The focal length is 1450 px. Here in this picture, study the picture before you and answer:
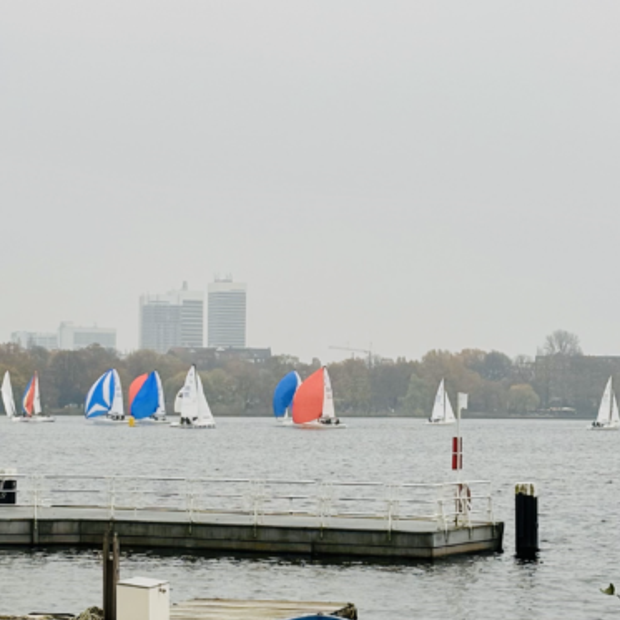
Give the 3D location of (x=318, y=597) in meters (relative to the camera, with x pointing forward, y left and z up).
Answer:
(33.34, -0.20, -6.67)

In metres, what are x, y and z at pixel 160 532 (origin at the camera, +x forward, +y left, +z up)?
(41.23, 4.29, -6.41)

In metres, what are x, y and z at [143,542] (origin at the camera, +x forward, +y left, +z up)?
(41.23, 4.78, -6.70)

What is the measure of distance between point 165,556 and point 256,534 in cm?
271

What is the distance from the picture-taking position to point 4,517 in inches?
1679

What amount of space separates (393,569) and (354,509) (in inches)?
1172

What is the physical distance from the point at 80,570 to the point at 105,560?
502 inches

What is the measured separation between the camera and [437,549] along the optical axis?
40134 millimetres

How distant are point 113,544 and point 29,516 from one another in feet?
61.1

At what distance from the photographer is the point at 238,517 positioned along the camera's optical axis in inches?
1758

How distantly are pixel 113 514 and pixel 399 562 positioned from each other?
8.54 metres

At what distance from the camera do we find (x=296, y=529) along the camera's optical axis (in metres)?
40.3

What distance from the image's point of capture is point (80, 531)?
137 ft

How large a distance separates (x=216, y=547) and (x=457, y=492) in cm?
746

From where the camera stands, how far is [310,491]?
79223 mm

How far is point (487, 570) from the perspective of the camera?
1581 inches

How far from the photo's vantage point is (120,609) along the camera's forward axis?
82.7 ft

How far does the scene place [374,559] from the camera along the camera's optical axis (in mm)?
39779
